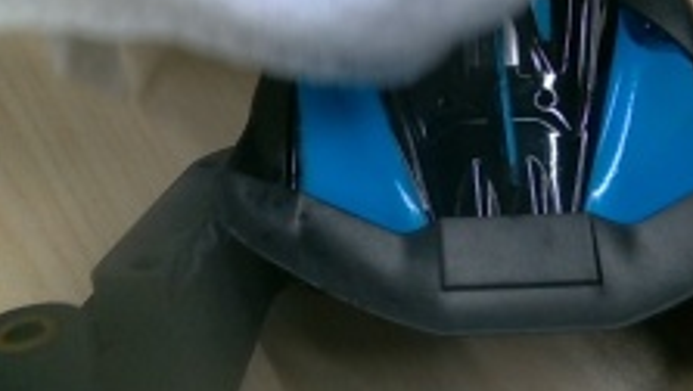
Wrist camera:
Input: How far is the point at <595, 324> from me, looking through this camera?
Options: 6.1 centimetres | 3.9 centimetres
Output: 6.1 centimetres
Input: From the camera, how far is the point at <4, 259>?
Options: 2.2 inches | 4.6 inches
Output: 4.6 inches
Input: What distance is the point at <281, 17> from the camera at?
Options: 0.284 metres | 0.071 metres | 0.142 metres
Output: 0.071 metres
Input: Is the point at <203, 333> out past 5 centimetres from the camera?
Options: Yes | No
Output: Yes
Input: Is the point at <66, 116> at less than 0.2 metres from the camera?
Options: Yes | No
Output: Yes
